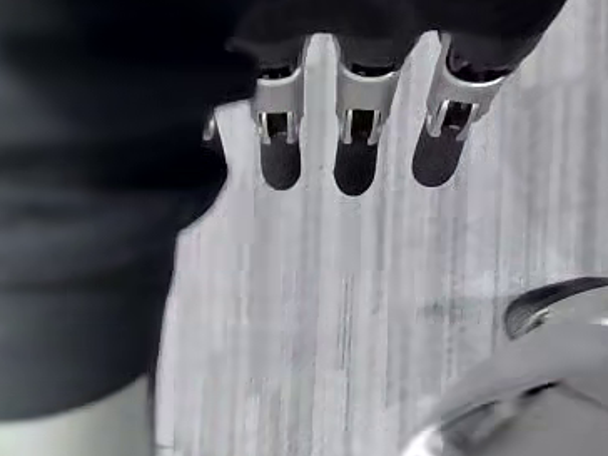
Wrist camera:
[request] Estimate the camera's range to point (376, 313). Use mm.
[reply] Looks like 569 millimetres.
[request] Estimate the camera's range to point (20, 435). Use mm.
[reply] Looks like 62 millimetres.
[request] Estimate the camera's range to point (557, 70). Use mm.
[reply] Looks like 541 millimetres.
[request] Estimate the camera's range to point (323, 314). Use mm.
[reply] Looks like 589 millimetres.
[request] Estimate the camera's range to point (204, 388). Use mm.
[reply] Looks like 629 millimetres.
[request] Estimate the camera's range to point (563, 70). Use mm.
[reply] Looks like 539 millimetres.
